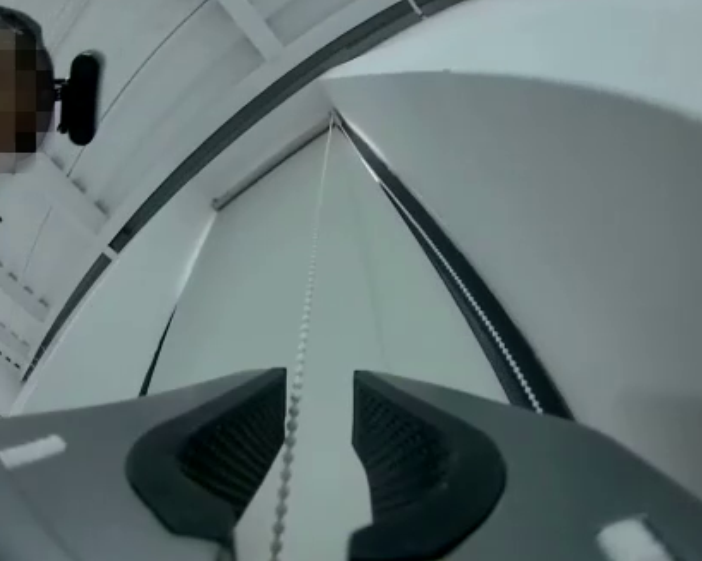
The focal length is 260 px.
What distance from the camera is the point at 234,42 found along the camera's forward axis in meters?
0.862

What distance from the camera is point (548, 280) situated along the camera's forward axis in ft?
0.403

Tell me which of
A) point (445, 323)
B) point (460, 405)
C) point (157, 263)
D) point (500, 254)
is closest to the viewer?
point (460, 405)

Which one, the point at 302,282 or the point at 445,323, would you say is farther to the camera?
the point at 302,282

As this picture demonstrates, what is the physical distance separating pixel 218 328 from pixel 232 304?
0.196 ft

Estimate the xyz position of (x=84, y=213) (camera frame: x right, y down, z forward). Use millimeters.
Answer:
(-1750, -398, 1164)

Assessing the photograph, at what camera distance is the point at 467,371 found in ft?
0.772

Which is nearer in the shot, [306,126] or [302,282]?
[302,282]

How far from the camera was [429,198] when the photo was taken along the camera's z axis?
12.65 inches

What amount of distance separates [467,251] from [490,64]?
0.750 feet

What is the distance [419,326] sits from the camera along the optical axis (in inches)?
11.37

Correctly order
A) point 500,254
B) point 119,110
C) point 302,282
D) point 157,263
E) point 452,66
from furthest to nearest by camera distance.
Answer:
point 119,110 > point 157,263 > point 302,282 > point 500,254 > point 452,66

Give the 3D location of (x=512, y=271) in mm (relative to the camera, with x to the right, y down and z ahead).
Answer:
(117, -4, 176)

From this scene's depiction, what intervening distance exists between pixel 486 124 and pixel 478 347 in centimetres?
20.9

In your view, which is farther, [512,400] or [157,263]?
[157,263]

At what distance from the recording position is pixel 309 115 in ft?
3.123

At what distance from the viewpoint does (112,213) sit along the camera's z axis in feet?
4.329

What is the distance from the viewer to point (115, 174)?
1153 mm

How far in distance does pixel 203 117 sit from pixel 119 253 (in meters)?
1.111

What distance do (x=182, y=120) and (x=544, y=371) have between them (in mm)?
1657

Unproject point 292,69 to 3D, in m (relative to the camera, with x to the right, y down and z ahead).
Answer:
(-0.241, -0.932, 0.907)

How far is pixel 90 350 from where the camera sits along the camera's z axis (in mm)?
428

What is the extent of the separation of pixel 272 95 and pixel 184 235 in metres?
0.745
